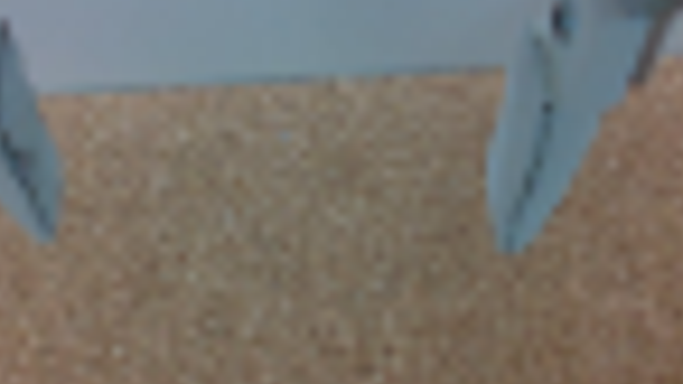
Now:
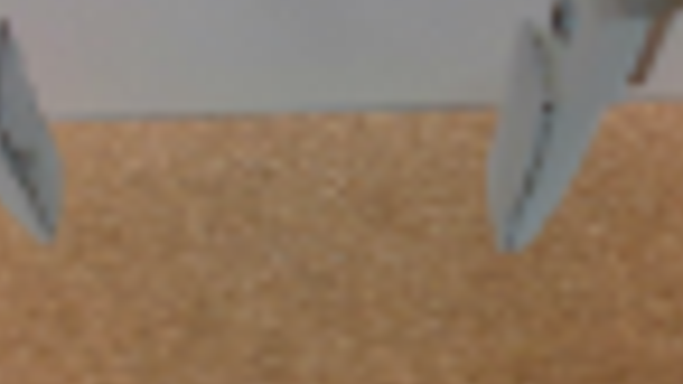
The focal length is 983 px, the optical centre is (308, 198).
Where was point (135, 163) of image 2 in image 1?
[108, 136]
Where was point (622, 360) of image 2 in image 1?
[568, 318]
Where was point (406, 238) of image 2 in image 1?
[363, 202]
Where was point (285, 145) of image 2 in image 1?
[254, 115]
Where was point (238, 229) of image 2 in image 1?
[198, 196]
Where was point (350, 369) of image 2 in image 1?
[290, 328]
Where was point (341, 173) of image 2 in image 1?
[306, 140]
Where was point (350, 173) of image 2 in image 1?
[315, 140]
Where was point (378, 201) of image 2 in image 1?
[340, 166]
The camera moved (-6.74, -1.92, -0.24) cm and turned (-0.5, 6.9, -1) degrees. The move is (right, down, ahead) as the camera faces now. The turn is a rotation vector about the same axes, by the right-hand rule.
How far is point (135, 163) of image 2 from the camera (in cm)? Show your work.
Same point in image 1: (108, 136)
Lens distortion: small
Corrected for the turn = (108, 136) rotated by (0.5, -6.9, 1) degrees = (-18, 121)
Disparity in x = -18 - 135 = -153 px
Pixels from centre = -18 - 308 = -326 px
Depth = (focal length * move right - pixels from centre * move ahead) / disparity = (983 * (-6.74) - (-326) * (-0.24)) / (-153) = (-6625.42 - 78.24) / (-153) = -6703.66 / (-153) = 43.8 cm
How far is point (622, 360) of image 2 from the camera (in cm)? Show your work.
Same point in image 1: (568, 318)
Lens distortion: small
Corrected for the turn = (568, 318) rotated by (0.5, -6.9, 1) degrees = (442, 310)
Disparity in x = 442 - 622 = -180 px
Pixels from centre = 442 - 308 = 134 px
Depth = (focal length * move right - pixels from centre * move ahead) / disparity = (983 * (-6.74) - 134 * (-0.24)) / (-180) = (-6625.42 - (-32.16)) / (-180) = -6593.26 / (-180) = 36.6 cm
